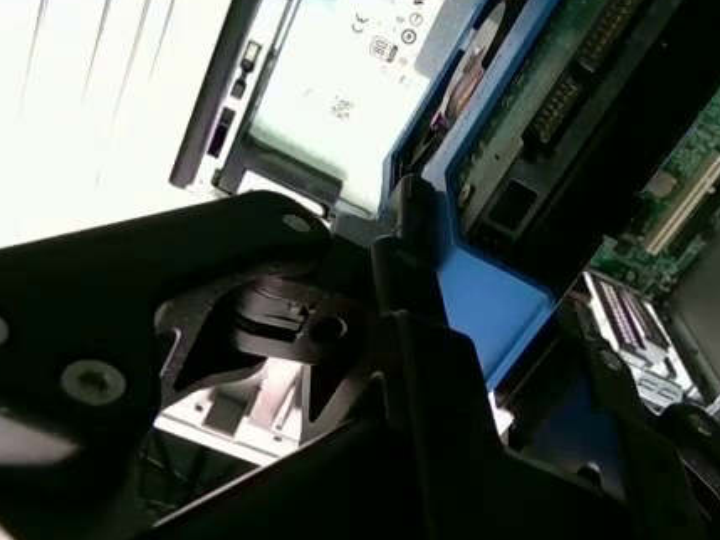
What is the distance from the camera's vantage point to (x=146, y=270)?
3.46 inches

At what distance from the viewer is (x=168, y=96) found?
1.634 ft

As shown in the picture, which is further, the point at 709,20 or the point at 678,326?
the point at 678,326

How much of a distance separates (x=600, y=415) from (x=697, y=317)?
397 mm

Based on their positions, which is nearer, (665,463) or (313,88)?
(665,463)

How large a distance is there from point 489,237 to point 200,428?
0.571m

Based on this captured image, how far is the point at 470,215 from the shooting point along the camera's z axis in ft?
0.451

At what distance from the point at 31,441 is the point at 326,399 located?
0.051 metres

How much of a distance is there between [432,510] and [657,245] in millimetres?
466

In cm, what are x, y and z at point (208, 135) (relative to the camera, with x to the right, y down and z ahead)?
(-7.2, -6.5, 33.0)

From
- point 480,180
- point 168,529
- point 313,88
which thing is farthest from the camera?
point 313,88

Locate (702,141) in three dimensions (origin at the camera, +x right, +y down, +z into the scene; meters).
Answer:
(0.242, -0.091, 0.450)

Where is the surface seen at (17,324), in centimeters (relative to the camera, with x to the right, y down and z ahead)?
(-3.6, 0.6, 7.3)

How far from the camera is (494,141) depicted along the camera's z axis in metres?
0.145

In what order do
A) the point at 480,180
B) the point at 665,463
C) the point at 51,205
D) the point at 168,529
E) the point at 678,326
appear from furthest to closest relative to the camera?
the point at 51,205
the point at 678,326
the point at 480,180
the point at 665,463
the point at 168,529

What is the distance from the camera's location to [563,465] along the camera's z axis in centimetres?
10.9

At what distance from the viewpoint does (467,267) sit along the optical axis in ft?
0.420

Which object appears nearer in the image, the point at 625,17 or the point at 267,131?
the point at 625,17

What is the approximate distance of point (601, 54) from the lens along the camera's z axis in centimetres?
12.0

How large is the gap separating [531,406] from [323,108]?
23.1 centimetres

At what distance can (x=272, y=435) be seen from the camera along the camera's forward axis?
2.130 ft

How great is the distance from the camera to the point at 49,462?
67mm

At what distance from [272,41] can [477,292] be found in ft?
0.714
